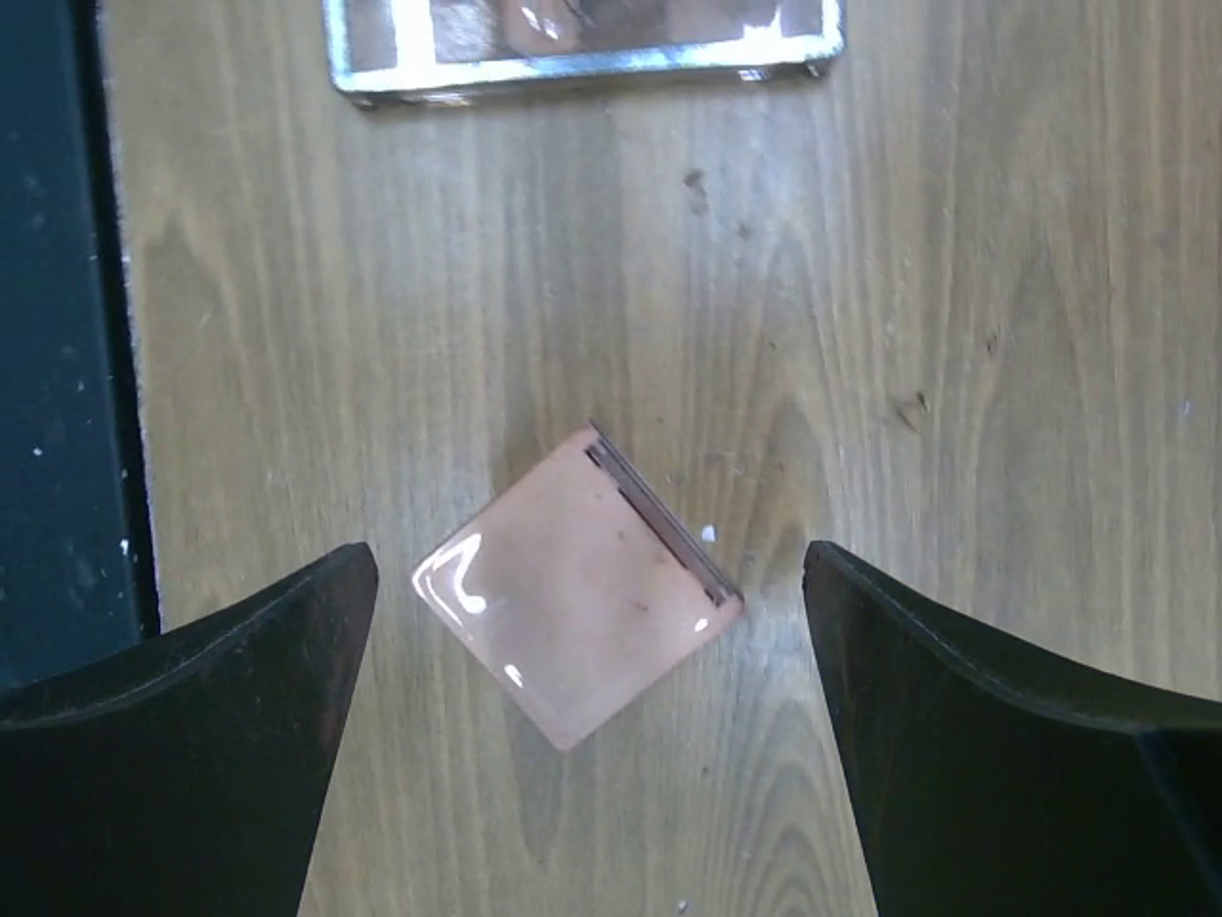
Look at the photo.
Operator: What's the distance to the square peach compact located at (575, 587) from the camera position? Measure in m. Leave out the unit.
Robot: 0.205
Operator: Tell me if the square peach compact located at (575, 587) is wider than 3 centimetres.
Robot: yep
